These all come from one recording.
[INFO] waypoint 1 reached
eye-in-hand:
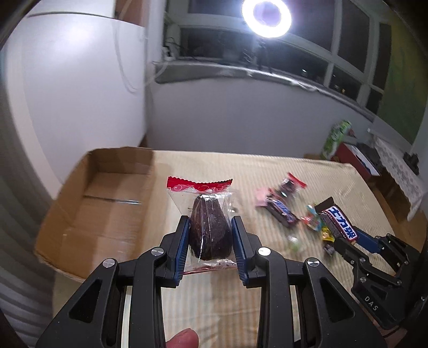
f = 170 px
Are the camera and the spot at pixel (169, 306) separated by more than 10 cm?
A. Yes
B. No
A
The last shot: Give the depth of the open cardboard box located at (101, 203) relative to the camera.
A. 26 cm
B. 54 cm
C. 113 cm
A
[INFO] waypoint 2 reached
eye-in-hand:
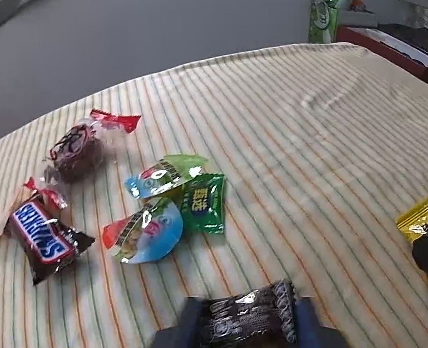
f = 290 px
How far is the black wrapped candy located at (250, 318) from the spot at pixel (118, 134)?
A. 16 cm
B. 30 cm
A
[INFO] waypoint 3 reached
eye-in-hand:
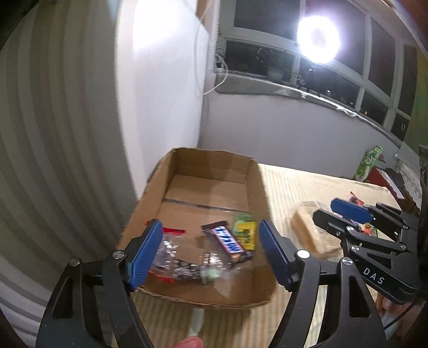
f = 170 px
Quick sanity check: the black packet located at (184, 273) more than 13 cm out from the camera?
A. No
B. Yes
B
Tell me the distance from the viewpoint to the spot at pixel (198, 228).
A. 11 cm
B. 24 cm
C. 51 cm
B
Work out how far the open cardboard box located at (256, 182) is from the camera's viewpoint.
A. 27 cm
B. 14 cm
A
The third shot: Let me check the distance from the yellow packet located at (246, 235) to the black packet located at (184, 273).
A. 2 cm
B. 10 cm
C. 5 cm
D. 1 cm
B
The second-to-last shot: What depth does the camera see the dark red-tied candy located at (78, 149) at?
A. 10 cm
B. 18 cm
B
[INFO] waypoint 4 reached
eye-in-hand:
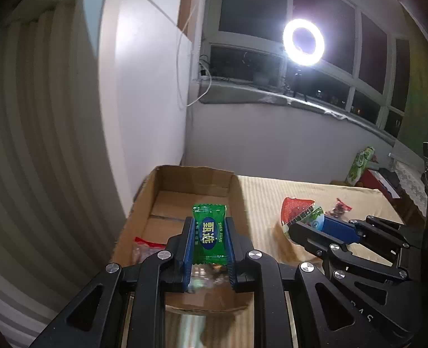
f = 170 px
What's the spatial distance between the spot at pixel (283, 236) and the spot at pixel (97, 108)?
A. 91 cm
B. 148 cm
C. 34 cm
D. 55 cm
C
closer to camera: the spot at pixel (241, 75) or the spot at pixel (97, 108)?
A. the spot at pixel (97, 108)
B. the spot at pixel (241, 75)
A
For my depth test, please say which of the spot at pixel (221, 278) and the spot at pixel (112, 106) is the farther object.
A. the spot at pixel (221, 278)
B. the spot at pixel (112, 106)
A
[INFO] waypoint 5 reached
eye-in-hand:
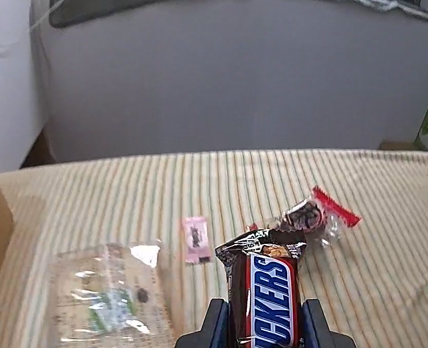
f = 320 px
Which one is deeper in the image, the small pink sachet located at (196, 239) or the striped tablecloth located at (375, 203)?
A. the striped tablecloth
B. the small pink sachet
A
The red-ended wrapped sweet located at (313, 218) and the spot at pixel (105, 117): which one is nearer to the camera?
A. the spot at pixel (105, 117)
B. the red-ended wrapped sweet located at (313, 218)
B
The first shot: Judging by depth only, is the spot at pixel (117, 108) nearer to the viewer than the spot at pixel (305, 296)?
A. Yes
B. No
B
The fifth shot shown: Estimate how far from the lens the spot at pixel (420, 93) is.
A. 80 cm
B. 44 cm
A
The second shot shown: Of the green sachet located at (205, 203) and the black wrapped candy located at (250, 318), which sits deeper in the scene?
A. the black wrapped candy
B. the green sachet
B
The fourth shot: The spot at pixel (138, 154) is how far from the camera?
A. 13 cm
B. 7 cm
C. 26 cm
C
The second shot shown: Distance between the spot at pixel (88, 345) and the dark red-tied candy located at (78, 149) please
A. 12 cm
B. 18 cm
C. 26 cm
A
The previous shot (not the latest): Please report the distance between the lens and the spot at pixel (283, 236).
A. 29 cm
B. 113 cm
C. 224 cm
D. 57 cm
A
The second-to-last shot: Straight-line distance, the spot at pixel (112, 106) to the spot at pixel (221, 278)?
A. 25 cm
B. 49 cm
A
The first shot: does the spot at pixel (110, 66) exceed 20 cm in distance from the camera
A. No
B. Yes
B
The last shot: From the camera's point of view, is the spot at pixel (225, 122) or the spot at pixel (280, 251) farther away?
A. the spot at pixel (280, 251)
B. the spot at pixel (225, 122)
B
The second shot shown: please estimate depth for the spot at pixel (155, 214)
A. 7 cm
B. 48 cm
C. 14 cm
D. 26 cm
C
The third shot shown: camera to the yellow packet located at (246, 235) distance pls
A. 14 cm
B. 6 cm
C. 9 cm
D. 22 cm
D
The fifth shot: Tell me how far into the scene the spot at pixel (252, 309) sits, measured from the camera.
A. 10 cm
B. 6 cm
A
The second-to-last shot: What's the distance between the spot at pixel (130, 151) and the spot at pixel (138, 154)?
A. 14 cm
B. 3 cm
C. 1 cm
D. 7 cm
B
